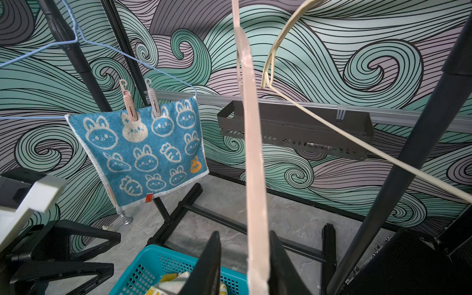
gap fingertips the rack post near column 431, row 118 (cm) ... 20.8
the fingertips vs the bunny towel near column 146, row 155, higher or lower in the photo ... lower
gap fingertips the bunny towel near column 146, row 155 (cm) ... 37.3
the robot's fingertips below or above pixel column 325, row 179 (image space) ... below
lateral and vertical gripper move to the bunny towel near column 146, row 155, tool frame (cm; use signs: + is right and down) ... [-22.6, 10.6]
